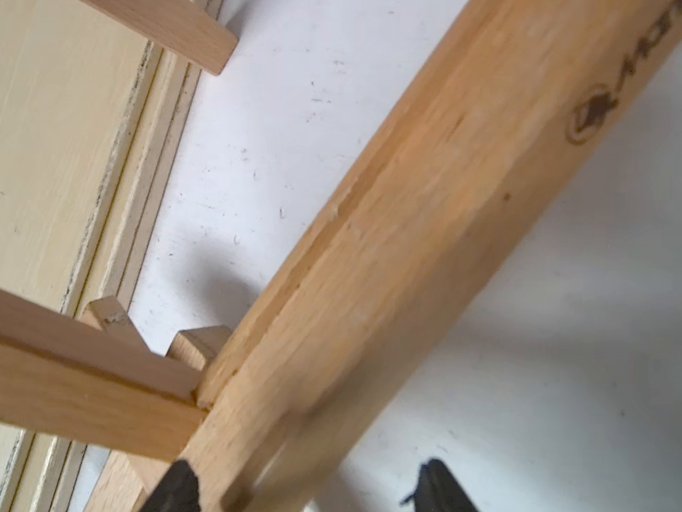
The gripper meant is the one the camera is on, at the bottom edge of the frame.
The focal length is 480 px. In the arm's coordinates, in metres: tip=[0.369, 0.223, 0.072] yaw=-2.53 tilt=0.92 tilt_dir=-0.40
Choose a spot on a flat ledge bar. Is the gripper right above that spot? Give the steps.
Flat ledge bar: pixel (513, 123)
Going straight down, the gripper lands at: (327, 478)
Error right in the image ≈ 0.044 m
Error up in the image ≈ 0.062 m
Image right, in the arm's axes = (cos(yaw), sin(yaw)) = (cos(-2.53), sin(-2.53)) = (-0.819, -0.574)
Image up, in the arm's axes = (-sin(yaw), cos(yaw)) = (0.574, -0.819)
Move = error right × image right + error up × image up = 0.044 × (-0.819, -0.574) + 0.062 × (0.574, -0.819) = (0.000, -0.076) m
New position = tip + move = (0.369, 0.223) + (0.000, -0.076) = (0.369, 0.147) m
Distance to move = √(0.000² + (-0.076)²) = 0.076 m
Lined up (within 0.02 m)? 0.076 ≥ 0.02, so no
